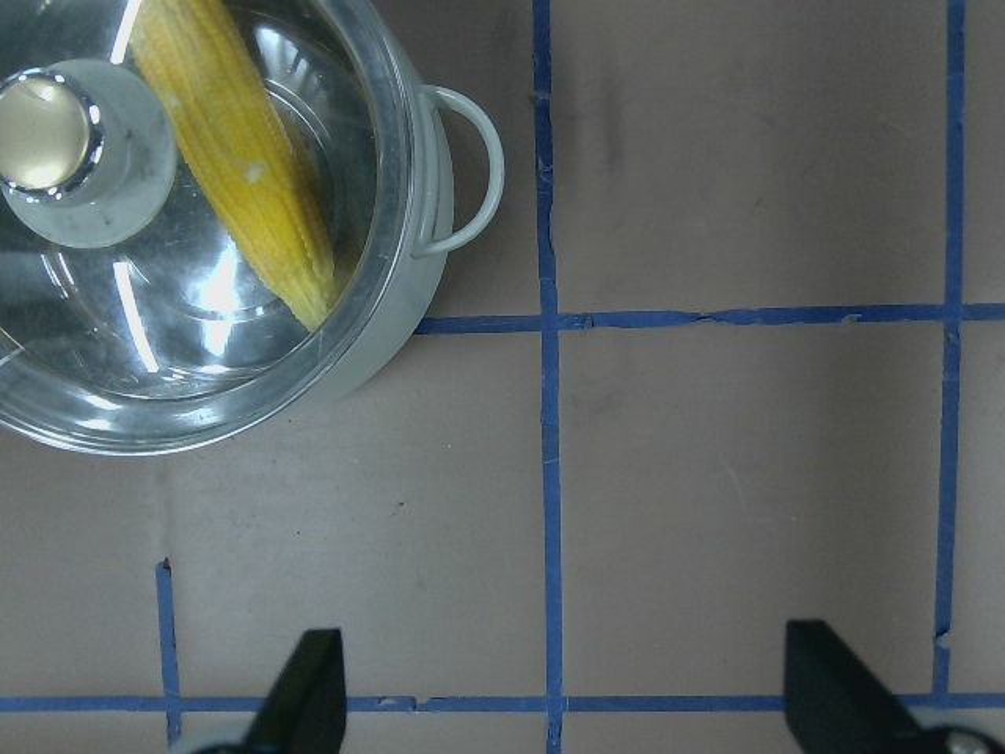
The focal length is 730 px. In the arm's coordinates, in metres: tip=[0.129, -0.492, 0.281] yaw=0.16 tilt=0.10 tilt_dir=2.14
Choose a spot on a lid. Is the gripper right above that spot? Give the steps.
Lid: pixel (148, 341)
Where the gripper would land: (547, 464)
Gap right in the image: about -0.208 m
Gap up in the image: about 0.076 m
Image right, in the arm's axes = (cos(yaw), sin(yaw)) = (cos(0.16), sin(0.16)) = (0.987, 0.159)
Image up, in the arm's axes = (-sin(yaw), cos(yaw)) = (-0.159, 0.987)
Move = gap right * image right + gap up * image up = -0.208 * (0.987, 0.159) + 0.076 * (-0.159, 0.987) = (-0.217, 0.042) m
New position = tip + move = (0.129, -0.492) + (-0.217, 0.042) = (-0.088, -0.450) m
Distance to move = sqrt((-0.217)^2 + 0.042^2) = 0.221 m
Lined up (within 0.02 m)? 0.221 >= 0.02, so no
